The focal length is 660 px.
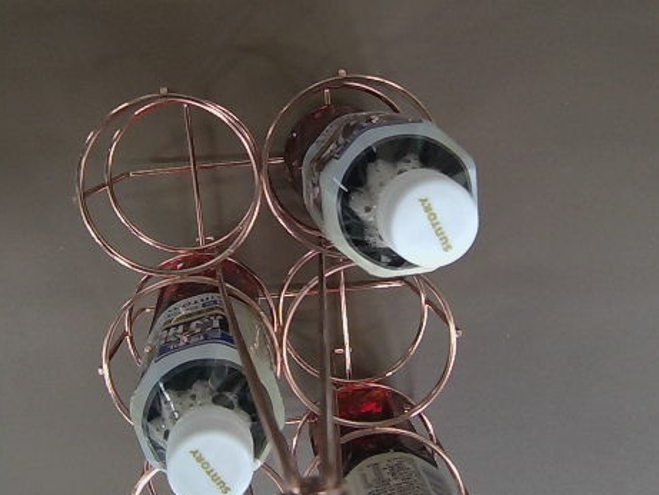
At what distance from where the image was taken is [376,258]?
271 mm

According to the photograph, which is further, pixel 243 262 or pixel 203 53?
pixel 243 262

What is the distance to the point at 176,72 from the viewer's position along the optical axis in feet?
1.374

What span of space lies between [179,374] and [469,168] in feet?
0.479

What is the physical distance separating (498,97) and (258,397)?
264mm

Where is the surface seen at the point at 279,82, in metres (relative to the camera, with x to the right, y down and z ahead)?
(-0.032, -0.105, 0.420)

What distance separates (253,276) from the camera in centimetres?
44.3

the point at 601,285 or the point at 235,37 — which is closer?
the point at 235,37

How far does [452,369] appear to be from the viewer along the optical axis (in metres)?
0.456

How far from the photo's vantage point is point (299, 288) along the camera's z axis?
0.448 m

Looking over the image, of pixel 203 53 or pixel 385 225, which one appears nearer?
pixel 385 225

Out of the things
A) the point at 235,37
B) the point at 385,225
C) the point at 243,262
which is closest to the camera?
the point at 385,225

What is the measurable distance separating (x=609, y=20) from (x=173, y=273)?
1.002 ft

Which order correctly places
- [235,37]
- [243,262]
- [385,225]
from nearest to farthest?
1. [385,225]
2. [235,37]
3. [243,262]

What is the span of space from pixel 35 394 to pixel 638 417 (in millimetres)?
416

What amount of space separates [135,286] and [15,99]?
5.81 inches

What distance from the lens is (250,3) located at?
410 millimetres

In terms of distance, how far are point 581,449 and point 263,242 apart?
10.13 inches

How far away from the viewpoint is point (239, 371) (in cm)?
27.6

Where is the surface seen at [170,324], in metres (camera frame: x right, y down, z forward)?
(-0.081, 0.039, 0.335)

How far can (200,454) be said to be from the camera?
23.8 cm

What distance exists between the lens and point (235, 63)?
417 mm

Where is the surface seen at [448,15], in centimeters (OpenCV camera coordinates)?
(7.3, -14.3, 41.0)
